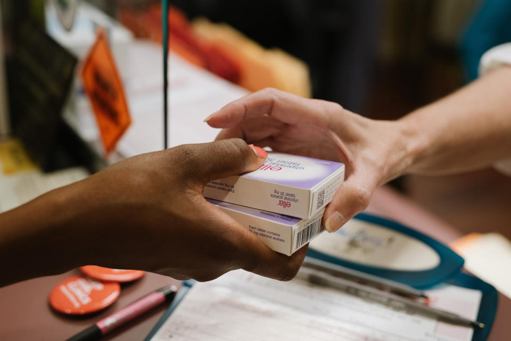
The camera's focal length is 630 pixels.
length (the round button badge seen at x=83, y=295)	4.8 centimetres.
the white and purple box seen at x=282, y=185 measured length	8.5 centimetres.
